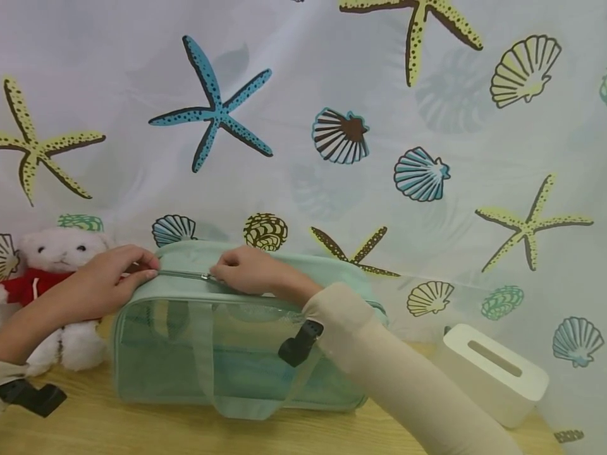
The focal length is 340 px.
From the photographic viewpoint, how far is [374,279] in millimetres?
680

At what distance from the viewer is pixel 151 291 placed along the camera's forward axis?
42.4 centimetres

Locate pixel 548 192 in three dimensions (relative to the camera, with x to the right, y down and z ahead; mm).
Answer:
(425, -67, 569)

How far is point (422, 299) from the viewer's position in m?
0.701

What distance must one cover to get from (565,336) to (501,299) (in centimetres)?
12.1

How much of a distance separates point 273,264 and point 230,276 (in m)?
0.053

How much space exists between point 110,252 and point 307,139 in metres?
0.328

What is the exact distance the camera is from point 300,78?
48.7 cm

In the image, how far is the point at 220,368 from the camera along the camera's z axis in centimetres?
52.2

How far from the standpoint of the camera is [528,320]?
0.700 m

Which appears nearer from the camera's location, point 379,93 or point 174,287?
point 174,287

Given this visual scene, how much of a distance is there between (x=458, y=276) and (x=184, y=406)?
1.796 ft

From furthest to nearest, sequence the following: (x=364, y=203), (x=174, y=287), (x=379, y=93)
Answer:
(x=364, y=203)
(x=379, y=93)
(x=174, y=287)

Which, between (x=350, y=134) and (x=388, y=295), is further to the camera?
(x=388, y=295)

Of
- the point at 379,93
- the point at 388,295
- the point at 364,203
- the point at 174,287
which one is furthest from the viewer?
the point at 388,295

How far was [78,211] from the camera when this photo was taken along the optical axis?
637 mm

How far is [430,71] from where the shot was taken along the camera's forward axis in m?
0.478

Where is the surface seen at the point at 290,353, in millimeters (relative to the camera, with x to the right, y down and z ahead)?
(-14, 151, 364)

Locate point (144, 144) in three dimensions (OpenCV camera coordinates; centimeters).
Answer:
(-25.7, -14.9, 55.1)

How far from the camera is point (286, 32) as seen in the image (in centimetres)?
45.9

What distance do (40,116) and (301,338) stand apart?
1.676ft

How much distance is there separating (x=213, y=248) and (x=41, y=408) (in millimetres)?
259
